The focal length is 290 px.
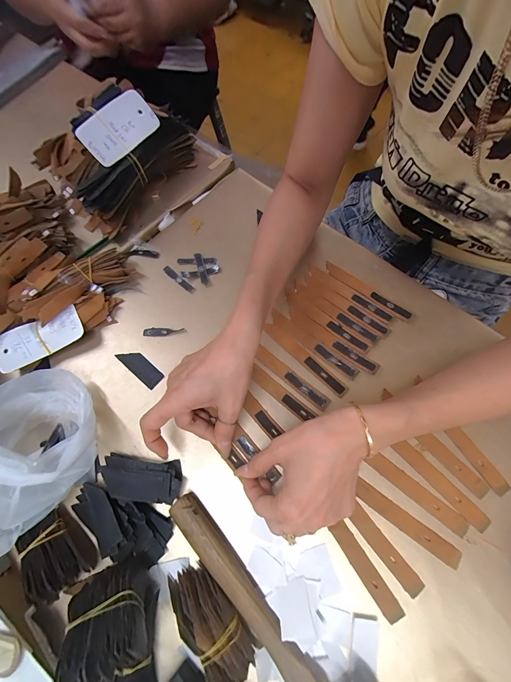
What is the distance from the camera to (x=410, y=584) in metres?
0.25

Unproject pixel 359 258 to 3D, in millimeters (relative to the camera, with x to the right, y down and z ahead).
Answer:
(138, -110, 380)

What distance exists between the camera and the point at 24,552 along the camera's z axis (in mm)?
251

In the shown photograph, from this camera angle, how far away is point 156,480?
0.911 feet

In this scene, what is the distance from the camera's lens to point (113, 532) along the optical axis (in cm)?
26.4

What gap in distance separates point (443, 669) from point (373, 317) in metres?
0.32

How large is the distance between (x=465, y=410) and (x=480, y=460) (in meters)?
0.08

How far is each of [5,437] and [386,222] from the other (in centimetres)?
54.6

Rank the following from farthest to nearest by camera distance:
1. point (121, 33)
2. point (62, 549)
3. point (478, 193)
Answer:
point (121, 33) > point (62, 549) > point (478, 193)

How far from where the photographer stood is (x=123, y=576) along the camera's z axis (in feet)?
0.79

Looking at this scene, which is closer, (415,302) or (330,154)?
(330,154)

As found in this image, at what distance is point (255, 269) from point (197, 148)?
0.30m

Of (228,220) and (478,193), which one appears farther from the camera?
(228,220)

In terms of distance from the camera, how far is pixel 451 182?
23.1 cm

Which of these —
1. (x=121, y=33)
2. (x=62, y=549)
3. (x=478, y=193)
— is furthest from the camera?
(x=121, y=33)

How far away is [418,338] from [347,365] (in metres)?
0.09

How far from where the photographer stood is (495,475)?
277mm

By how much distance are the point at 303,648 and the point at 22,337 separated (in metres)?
0.42

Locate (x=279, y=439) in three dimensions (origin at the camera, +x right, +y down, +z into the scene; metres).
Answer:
(0.022, 0.090, 0.260)

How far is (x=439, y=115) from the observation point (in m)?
0.20

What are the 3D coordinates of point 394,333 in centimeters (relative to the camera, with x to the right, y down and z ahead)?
(16.5, -0.9, 33.8)

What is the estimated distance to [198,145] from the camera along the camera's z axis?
0.46m

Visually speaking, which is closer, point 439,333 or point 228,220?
point 439,333
